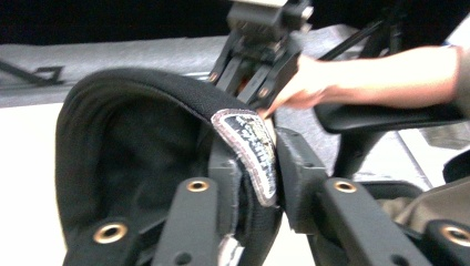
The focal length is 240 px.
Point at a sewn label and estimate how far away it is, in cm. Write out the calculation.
Location: (238, 124)
Edge pixels: (230, 109), (275, 185)
Span in pixels = sqrt((275 - 230)**2 + (185 - 109)**2) = 88 px
True span ~ 3.3 cm
Depth = focal length * true span / span in pixels = 240 * 3.3 / 88 = 9.0 cm
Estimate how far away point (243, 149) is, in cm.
8.5
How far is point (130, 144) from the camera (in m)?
0.183
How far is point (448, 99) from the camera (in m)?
0.350
